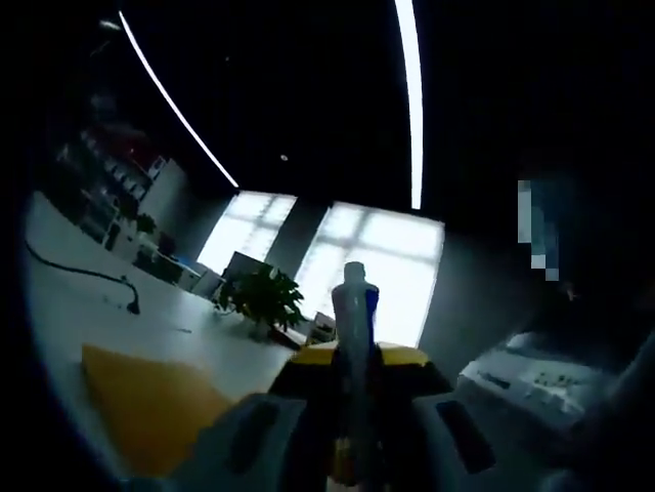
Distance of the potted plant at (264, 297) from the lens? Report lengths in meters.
1.02 m.
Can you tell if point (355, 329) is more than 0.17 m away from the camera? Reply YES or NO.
NO.
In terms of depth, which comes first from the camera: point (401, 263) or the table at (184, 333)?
The table at (184, 333).
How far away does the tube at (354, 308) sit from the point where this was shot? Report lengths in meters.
0.10 m.
